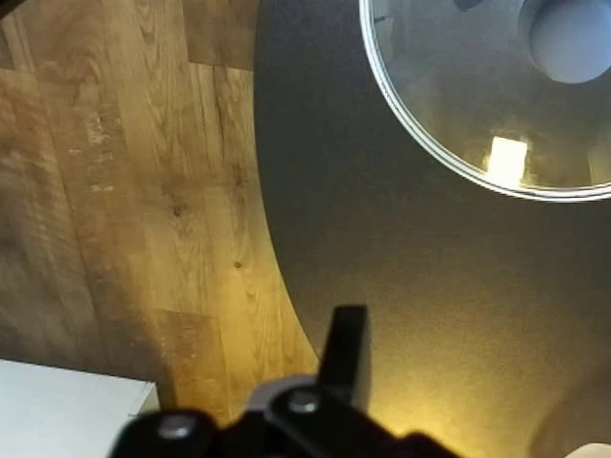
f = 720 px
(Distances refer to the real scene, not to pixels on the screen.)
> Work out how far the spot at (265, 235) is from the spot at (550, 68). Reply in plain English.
I'd say 1188 millimetres.
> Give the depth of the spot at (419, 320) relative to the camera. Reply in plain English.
609 millimetres or so.
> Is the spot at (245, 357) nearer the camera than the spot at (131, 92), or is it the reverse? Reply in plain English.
I'd say the spot at (131, 92).
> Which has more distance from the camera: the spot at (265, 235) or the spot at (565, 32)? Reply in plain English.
The spot at (265, 235) lies farther out.
